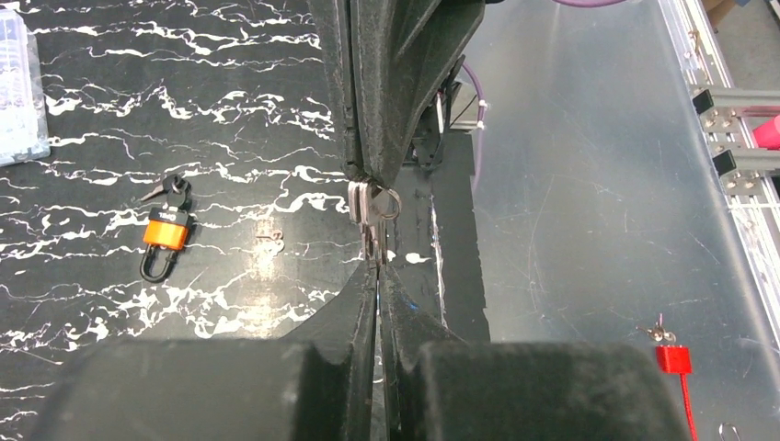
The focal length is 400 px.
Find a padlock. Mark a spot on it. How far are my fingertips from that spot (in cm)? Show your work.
Where the fingertips would meet: at (376, 271), depth ~ 14.9 cm
Padlock: at (169, 225), depth ~ 45.5 cm
Forward = object depth - fingertip depth = 45.5 - 14.9 = 30.6 cm
Right of the fingertips ~ -24.3 cm
Down from the fingertips ~ -1.6 cm
Distance = sqrt(forward**2 + right**2 + down**2) = sqrt(30.6**2 + (-24.3)**2 + (-1.6)**2) = 39.1 cm
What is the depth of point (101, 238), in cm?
46.3
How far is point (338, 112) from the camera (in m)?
0.12
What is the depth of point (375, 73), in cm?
11.1
